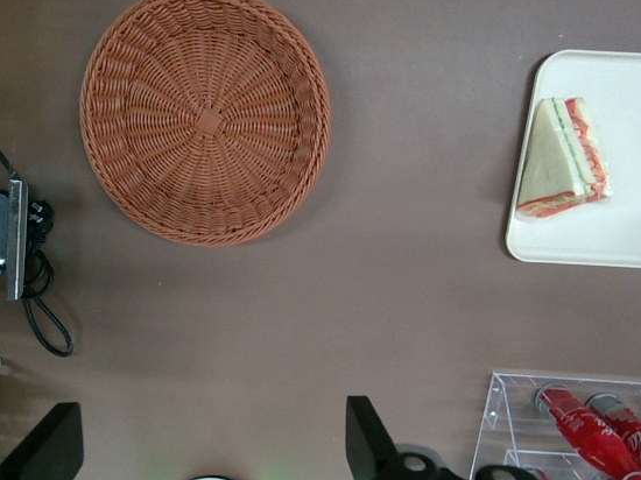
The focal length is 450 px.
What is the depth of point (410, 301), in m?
0.635
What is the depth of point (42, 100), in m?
0.573
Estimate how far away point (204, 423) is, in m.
0.694
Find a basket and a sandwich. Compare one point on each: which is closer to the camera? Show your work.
Basket: pixel (204, 110), depth ≈ 55.6 cm
Sandwich: pixel (564, 175), depth ≈ 50.2 cm
Depths: 50.2 < 55.6
Closer to the camera: sandwich
